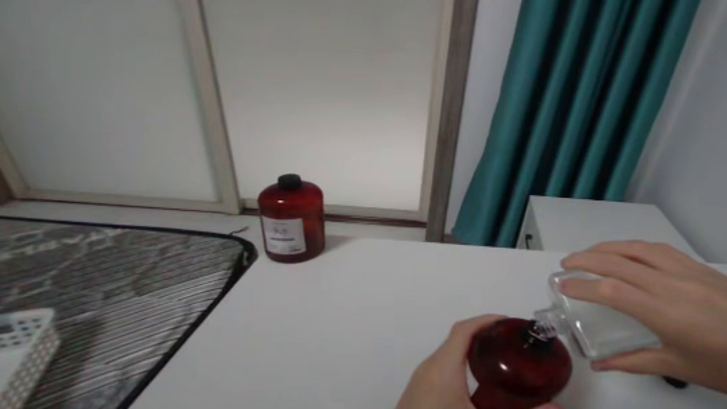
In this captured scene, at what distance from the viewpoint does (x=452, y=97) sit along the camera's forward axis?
1241 mm

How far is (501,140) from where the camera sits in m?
1.207

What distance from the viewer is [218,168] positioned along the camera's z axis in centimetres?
193.3

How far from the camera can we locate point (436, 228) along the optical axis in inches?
67.77

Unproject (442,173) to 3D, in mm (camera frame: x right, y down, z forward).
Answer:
(281, -142, 1518)

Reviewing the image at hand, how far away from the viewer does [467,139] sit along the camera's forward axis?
1343 millimetres

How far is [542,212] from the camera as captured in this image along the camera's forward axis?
46.33 inches

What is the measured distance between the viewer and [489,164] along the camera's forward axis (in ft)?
4.289

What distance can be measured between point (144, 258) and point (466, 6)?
3.462 feet

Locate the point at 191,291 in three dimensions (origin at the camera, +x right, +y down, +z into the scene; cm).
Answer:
(-27.6, 18.6, 88.3)

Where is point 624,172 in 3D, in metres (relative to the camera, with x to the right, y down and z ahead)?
(0.803, -0.115, 1.178)

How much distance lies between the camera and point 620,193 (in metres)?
1.241

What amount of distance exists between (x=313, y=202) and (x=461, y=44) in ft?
2.801

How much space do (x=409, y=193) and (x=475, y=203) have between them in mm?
374

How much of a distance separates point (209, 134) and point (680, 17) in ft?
5.490

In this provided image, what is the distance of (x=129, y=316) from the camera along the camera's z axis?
84.4 cm
